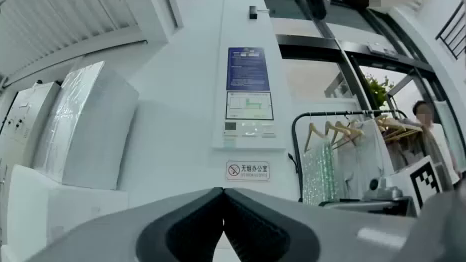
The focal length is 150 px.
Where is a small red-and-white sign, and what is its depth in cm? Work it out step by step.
Location: (246, 170)
Endpoints: (226, 171), (269, 171)
Span in pixels = 269 - 226 = 43 px
Actual span ≈ 24.8 cm
Distance = focal length · actual span / span in pixels = 150 · 24.8 / 43 = 86.5 cm
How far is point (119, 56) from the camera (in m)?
1.412
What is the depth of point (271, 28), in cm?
137.0
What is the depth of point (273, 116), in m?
0.925
